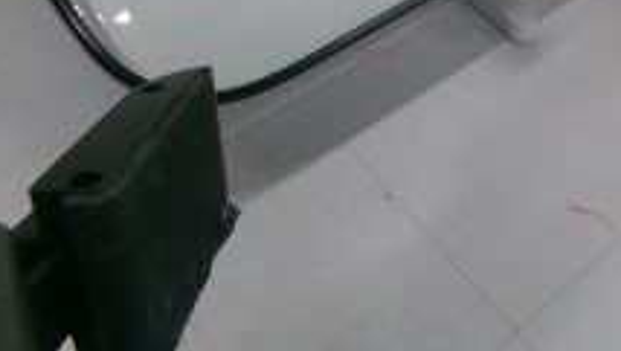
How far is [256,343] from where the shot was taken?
15.7 centimetres

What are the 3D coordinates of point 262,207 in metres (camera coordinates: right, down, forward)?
(-0.012, 0.009, 0.177)

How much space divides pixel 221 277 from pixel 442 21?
0.111m

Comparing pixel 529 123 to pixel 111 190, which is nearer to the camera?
pixel 111 190

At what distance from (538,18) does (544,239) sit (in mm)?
84

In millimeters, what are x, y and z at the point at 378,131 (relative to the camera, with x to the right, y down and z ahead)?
(21, -13, 187)

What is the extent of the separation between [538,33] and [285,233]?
109mm

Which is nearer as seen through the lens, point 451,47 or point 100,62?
point 100,62

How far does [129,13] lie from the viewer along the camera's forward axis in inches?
5.91

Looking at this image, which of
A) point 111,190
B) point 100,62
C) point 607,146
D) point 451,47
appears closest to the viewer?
point 111,190

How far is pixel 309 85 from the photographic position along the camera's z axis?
198 millimetres

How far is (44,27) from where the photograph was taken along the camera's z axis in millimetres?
217

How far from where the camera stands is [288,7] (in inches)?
6.31

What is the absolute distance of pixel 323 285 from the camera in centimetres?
16.3

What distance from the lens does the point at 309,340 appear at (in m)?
0.156

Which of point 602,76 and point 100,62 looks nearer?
point 100,62

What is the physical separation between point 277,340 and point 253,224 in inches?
1.28

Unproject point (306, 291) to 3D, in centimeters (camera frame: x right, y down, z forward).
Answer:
(-0.1, 2.9, 16.3)

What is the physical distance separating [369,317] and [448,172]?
4.8 cm

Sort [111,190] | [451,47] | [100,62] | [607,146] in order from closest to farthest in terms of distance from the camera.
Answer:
[111,190] < [100,62] < [607,146] < [451,47]

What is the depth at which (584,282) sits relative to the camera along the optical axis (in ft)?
0.517

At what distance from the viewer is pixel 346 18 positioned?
0.540 feet
